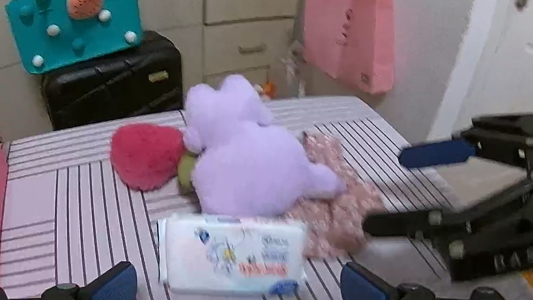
To centre the pink bag at 348,13 in view, should the wrist camera pan right or left? Return JSON.
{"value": "right"}
If the pink bag at 348,13 had to be moved to sit on the centre marker, should it go left or right? Return JSON.
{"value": "left"}
